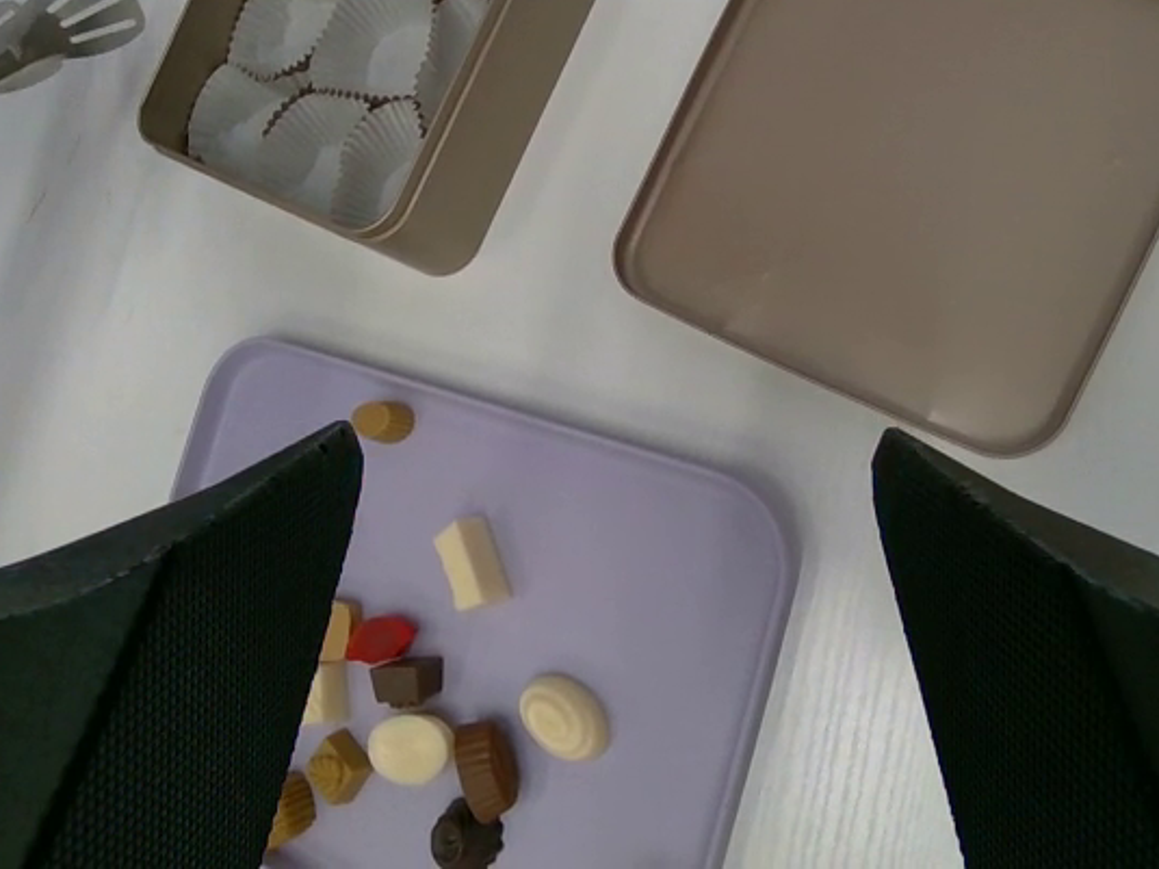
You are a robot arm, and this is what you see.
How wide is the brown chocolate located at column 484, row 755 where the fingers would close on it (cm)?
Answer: Something like 2.2 cm.
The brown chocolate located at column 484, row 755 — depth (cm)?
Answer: The depth is 32.2 cm.
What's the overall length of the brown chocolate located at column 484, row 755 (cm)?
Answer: I'd say 3.5 cm.
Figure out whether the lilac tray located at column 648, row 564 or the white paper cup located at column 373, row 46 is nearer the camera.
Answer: The lilac tray is nearer the lens.
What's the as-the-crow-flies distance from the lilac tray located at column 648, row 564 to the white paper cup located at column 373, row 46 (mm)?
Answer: It comes to 291 mm.
